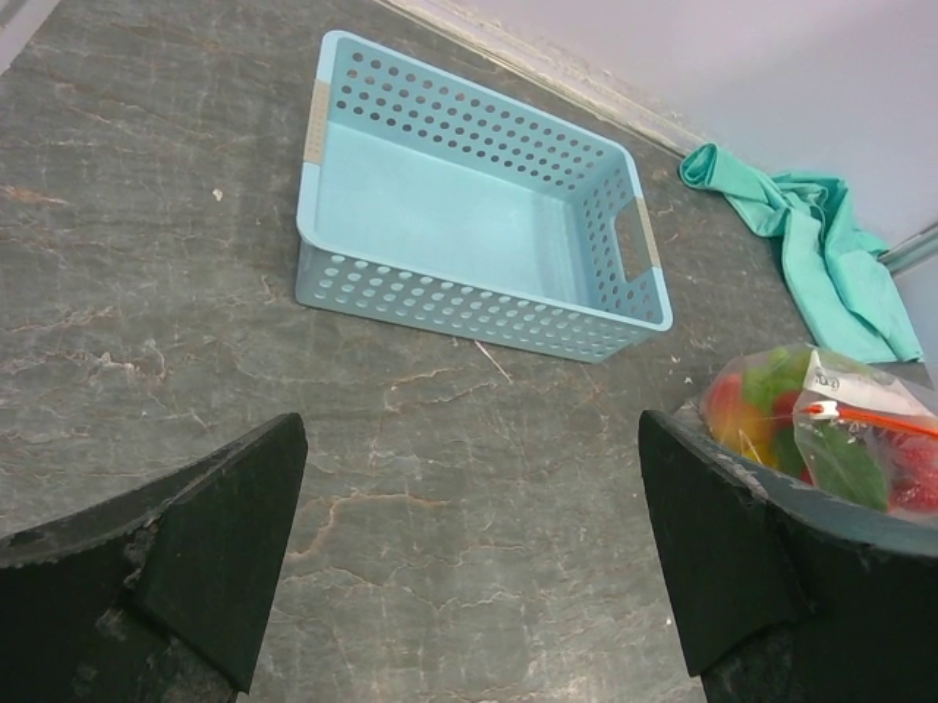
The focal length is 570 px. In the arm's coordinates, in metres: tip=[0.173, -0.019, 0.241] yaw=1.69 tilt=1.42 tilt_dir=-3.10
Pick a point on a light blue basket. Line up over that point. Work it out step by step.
Light blue basket: pixel (458, 213)
Spot straight below the gripper: (286, 565)
Offset right in the image: about 0.104 m
Offset up in the image: about 0.310 m
Image right, in the arm's axes = (cos(yaw), sin(yaw)) = (cos(1.69), sin(1.69)) = (-0.119, 0.993)
Image up, in the arm's axes = (-sin(yaw), cos(yaw)) = (-0.993, -0.119)
Move = offset right * image right + offset up * image up = 0.104 * (-0.119, 0.993) + 0.310 * (-0.993, -0.119) = (-0.320, 0.066) m
Target = tip + move = (0.173, -0.019) + (-0.320, 0.066) = (-0.147, 0.047) m
Distance to move = sqrt((-0.320)^2 + 0.066^2) = 0.327 m
Lined up already (within 0.02 m)? 0.327 >= 0.02, so no
